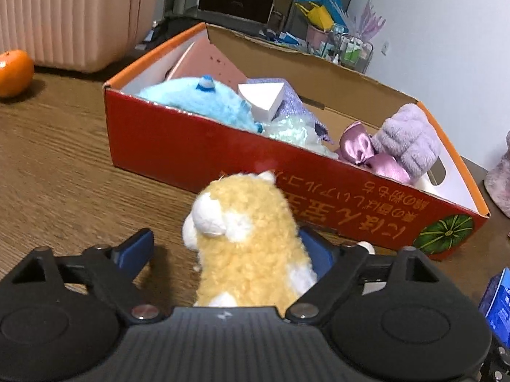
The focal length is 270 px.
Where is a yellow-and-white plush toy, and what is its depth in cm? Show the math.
Position in the image: (240, 225)
Endpoints: (198, 255), (299, 237)
Size in the image = sqrt((299 - 198)^2 + (255 - 237)^2) = 103 px
True size ≈ 4.6 cm
Depth = focal length * true size / size in the image = 270 * 4.6 / 103 = 12.1 cm
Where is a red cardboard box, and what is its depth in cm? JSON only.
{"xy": [177, 148], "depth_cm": 17.5}
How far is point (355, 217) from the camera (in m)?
0.18
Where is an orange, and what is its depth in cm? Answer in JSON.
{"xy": [11, 70], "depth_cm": 22.4}
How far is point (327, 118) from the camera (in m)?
0.34
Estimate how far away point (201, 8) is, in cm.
403.0
